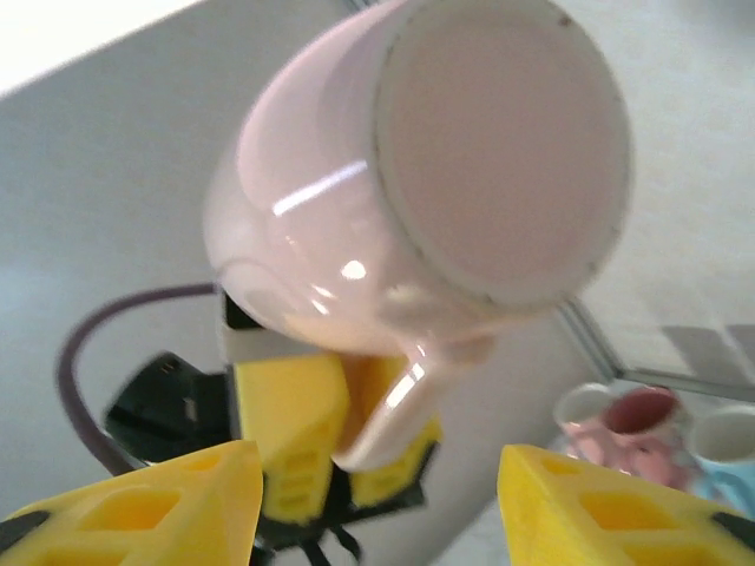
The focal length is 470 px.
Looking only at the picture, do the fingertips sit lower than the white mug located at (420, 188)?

Yes.

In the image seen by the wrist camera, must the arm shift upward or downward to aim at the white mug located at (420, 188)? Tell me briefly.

Up, toward the white mug located at (420, 188).

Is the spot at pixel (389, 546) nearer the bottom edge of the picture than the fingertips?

Yes.

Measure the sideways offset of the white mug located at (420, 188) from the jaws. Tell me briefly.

Should be 0.5 centimetres to the right.

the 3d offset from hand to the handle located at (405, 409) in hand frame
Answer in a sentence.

You'd move 0.5 centimetres to the right, 0.5 centimetres up and 1.1 centimetres forward.

